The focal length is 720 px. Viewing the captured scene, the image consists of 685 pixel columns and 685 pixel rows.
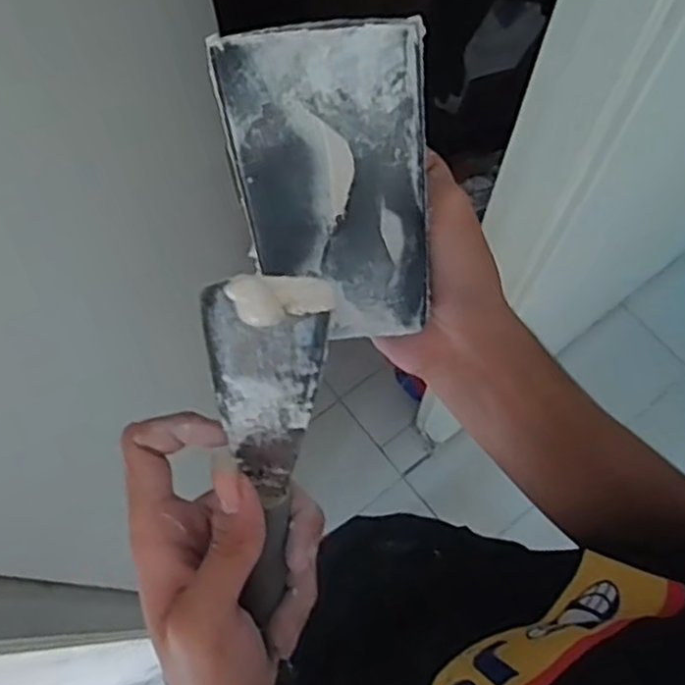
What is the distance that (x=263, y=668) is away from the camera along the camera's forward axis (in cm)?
28.8

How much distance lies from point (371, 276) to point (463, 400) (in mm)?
94

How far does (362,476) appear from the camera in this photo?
1446mm

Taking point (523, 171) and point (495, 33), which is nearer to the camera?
point (523, 171)

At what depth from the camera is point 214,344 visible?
0.266 meters

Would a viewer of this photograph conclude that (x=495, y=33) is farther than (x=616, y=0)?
Yes

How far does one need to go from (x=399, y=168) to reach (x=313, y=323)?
0.074 m

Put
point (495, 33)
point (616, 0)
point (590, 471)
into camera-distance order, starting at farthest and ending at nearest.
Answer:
point (495, 33)
point (616, 0)
point (590, 471)

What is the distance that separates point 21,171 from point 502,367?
63.0 centimetres

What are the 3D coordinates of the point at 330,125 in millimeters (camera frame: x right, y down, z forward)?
(-5, -83, 275)

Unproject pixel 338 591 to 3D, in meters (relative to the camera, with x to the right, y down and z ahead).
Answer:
(-0.004, 0.216, 0.621)

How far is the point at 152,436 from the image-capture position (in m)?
0.300

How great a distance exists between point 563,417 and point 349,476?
1.104m

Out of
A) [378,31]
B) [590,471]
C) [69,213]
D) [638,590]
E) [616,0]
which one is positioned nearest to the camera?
[378,31]

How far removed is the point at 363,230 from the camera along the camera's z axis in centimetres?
29.7

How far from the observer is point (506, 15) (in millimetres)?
1849

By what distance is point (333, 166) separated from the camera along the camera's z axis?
0.283 m

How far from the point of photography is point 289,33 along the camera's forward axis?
0.260 m

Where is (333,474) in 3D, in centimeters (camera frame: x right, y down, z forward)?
(-1.9, 26.9, 145.7)

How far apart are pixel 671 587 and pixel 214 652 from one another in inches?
7.89

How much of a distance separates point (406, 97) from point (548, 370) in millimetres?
168

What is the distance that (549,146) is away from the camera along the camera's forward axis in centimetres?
79.7
